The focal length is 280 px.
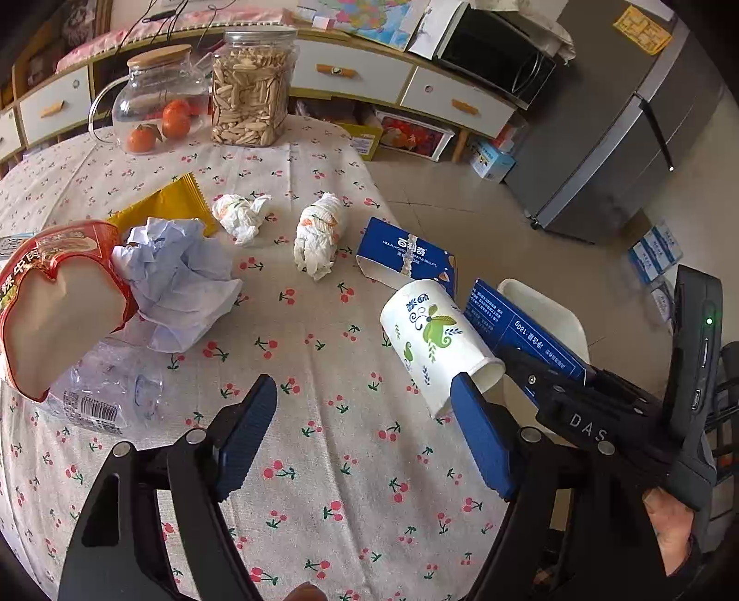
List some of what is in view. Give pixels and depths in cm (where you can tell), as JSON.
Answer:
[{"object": "blue biscuit box", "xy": [406, 254], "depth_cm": 24.8}, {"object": "red noodle bowl", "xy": [55, 296]}, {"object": "yellow wrapper", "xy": [171, 204], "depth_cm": 18.3}, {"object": "crushed plastic bottle", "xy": [101, 384]}]

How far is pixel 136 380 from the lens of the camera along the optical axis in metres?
0.140

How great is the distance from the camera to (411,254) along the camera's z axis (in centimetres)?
25.0

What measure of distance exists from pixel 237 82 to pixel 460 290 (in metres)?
0.677

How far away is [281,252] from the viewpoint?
0.224 m

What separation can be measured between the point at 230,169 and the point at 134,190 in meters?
0.113

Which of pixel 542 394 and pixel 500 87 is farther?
pixel 500 87

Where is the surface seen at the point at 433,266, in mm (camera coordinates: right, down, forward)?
(62, -36, 251)

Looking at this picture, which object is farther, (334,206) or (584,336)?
(584,336)

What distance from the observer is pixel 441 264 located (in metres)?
0.256

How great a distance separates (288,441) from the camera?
157 millimetres

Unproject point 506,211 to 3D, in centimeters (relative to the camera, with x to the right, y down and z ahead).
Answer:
(60.4, -40.0, 105.4)

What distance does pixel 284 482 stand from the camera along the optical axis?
0.467 ft

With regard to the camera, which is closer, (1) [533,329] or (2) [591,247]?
(1) [533,329]

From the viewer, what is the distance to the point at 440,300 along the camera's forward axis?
0.175 m

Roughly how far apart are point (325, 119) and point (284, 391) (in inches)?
36.57

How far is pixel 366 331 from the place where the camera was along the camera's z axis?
8.43 inches

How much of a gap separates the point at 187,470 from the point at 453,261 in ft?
0.866
